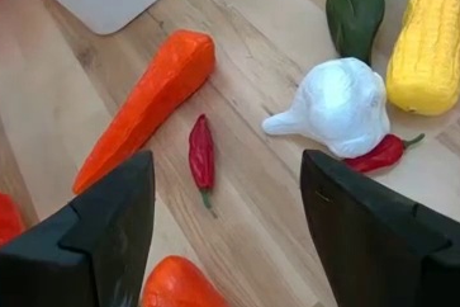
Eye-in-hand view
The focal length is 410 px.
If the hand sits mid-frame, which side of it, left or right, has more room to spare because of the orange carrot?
right

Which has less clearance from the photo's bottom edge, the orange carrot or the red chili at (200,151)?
the red chili

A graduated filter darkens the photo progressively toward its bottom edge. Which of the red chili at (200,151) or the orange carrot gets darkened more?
the red chili

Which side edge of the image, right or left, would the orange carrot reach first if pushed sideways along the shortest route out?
left

